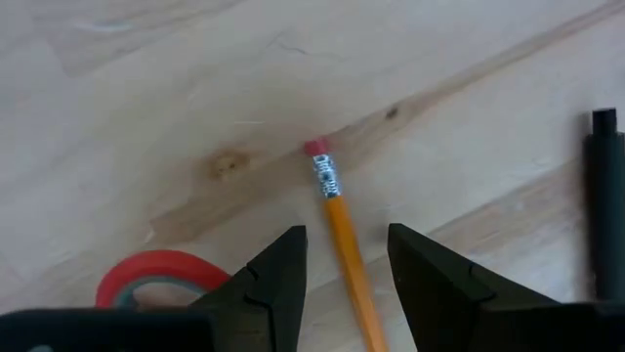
Quick one: depth of the spot at (497, 182)?
=> Roughly 11.1 cm from the viewpoint.
Give me the range from the camera to the spot at (442, 296).
=> Close to 6.8 cm.
camera to the spot at (425, 293) distance pls
=> About 7.7 cm.
What's the distance from my viewpoint to the spot at (173, 233)?
=> The depth is 10.2 cm.
